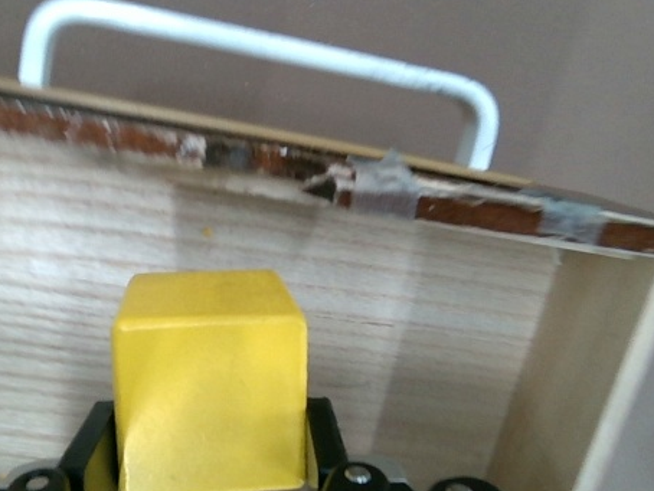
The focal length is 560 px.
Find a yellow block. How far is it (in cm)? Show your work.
Position in the image: (211, 405)
Edge pixels: (112, 389), (306, 378)
Span in pixels = √((306 − 112)² + (389 − 378)²) = 194 px
Actual span ≈ 4.9 cm
Depth = focal length × actual span / span in pixels = 560 × 4.9 / 194 = 14.1 cm
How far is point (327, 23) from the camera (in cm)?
32.5
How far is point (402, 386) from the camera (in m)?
0.248
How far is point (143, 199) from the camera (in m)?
0.213
